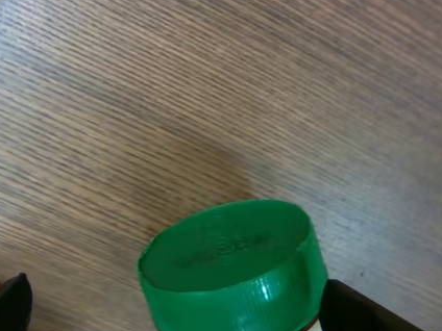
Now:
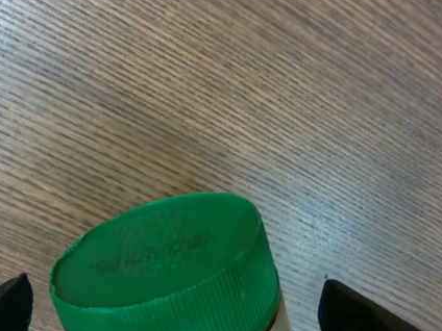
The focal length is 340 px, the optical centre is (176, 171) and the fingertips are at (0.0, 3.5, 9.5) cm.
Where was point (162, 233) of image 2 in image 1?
[226, 235]
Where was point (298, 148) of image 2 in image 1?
[334, 160]
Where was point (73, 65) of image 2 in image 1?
[140, 96]
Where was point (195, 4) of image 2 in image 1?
[242, 41]
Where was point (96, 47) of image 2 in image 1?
[159, 80]
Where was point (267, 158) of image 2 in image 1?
[306, 169]
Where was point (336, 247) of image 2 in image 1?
[370, 247]
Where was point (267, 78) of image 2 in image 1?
[305, 100]
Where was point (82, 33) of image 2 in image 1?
[148, 70]
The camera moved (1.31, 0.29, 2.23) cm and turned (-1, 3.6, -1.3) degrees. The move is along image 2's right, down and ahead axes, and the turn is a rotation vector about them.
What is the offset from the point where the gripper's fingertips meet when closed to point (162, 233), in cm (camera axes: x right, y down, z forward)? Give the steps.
In image 1: (226, 235)
Lens distortion: small
Without the rotation = (226, 235) rotated by (1, -3.6, 1.3) degrees = (203, 229)
Disparity in x = 203 - 162 = 41 px
Pixels from centre = 203 - 176 = 27 px
Depth = (focal length * move right - pixels from centre * move ahead) / disparity = (340 * 1.31 - 27 * 2.23) / 41 = (445.4 - 60.21) / 41 = 385.19 / 41 = 9.4 cm
Right of the camera = (x - centre x) * depth / focal length = (162 - 176) * 9.4 / 340 = -0.4 cm
Down from the camera = (y - centre y) * depth / focal length = (233 - 171) * 9.4 / 340 = 1.7 cm
Offset = (right, down, depth) - fingertips = (-0.4, 1.7, 9.4) - (0.0, 3.5, 9.5) = (-0.4, -1.8, -0.1) cm
If I closed now, would that point be between the fingertips? maybe
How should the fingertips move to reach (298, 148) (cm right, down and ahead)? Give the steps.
In image 1: (334, 160)
Lens distortion: small
Without the rotation = (334, 160) rotated by (1, -3.6, 1.3) degrees = (309, 158)
Disparity in x = 309 - 298 = 11 px
Pixels from centre = 309 - 176 = 133 px
Depth = (focal length * move right - pixels from centre * move ahead) / disparity = (340 * 1.31 - 133 * 2.23) / 11 = (445.4 - 296.59) / 11 = 148.81 / 11 = 13.5 cm
Right of the camera = (x - centre x) * depth / focal length = (298 - 176) * 13.5 / 340 = 4.8 cm
Down from the camera = (y - centre y) * depth / focal length = (148 - 171) * 13.5 / 340 = -0.9 cm
Offset = (right, down, depth) - fingertips = (4.8, -0.9, 13.5) - (0.0, 3.5, 9.5) = (4.8, -4.4, 4.0) cm
If I closed now, would that point be between the fingertips? no
